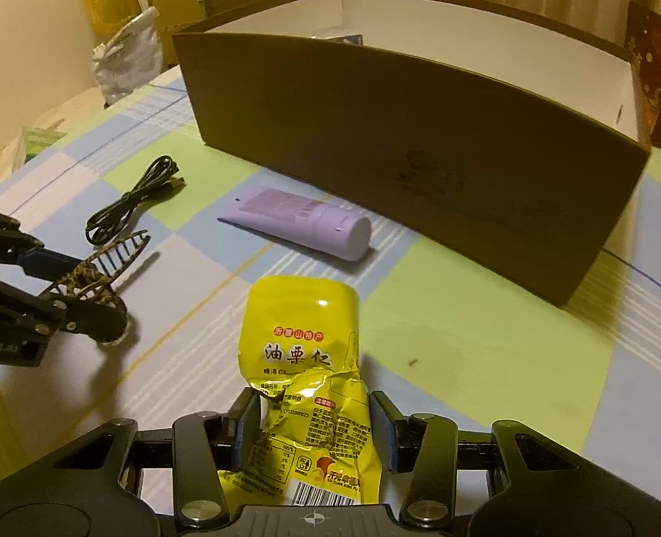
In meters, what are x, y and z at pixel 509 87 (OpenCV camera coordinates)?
(0.079, -0.081, 0.145)

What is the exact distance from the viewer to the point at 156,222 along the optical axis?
0.897 feet

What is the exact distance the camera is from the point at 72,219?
0.290 m

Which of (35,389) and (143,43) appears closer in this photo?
(35,389)

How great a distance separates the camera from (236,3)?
1.074 m

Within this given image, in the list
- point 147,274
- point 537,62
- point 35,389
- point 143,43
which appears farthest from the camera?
point 143,43

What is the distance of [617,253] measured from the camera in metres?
0.231

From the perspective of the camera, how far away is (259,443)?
11.0 centimetres

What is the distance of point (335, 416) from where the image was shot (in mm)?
113

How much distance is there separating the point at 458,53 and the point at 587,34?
5.79 inches

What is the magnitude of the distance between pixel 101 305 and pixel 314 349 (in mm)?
131

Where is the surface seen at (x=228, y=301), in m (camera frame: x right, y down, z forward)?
(-0.059, 0.019, 0.220)

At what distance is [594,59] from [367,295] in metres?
0.319

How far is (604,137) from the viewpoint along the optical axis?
0.128 metres

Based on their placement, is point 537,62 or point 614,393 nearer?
point 614,393

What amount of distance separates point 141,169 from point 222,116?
0.100 meters

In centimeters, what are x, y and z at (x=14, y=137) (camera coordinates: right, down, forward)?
(-134.7, -62.1, 119.7)

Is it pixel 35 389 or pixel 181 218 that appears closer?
pixel 35 389

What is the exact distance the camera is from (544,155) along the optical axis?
0.509 feet

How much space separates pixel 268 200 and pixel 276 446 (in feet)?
0.580

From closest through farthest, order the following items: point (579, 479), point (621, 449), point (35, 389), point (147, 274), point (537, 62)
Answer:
point (579, 479) → point (621, 449) → point (35, 389) → point (147, 274) → point (537, 62)

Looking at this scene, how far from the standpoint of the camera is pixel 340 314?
127 millimetres

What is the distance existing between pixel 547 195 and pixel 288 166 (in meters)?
0.189
